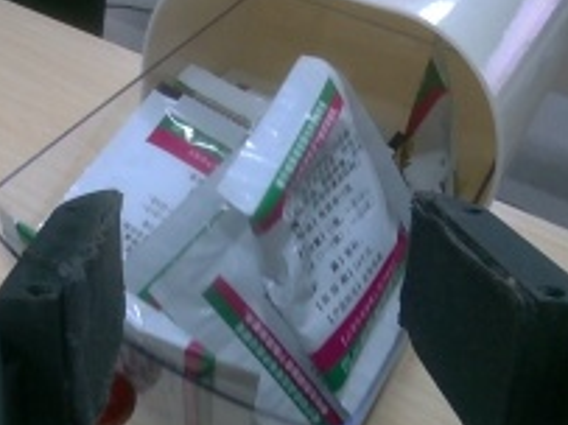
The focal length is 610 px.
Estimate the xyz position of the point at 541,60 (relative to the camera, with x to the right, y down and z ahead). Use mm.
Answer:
(90, -54, 226)

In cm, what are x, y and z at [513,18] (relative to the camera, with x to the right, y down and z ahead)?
(7.3, -6.3, 20.4)

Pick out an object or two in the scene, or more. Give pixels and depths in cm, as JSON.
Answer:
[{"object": "white packet", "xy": [317, 236], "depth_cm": 16.2}]

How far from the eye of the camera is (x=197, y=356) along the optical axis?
13.5 centimetres

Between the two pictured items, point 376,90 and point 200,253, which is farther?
point 376,90

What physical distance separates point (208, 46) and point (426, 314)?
174mm

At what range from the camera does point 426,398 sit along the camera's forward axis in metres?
0.333

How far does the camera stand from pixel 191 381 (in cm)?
14.1

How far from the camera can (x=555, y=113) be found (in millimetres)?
2125

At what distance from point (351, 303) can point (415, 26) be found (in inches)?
3.04

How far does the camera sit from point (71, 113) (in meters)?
0.477

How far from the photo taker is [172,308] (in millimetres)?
146

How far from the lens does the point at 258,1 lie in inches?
10.19

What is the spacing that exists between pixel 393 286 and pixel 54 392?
12.6 centimetres

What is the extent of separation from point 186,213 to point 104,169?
0.054 meters

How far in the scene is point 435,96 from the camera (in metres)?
0.226

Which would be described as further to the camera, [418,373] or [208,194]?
[418,373]

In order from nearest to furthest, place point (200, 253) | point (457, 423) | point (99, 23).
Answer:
1. point (200, 253)
2. point (457, 423)
3. point (99, 23)
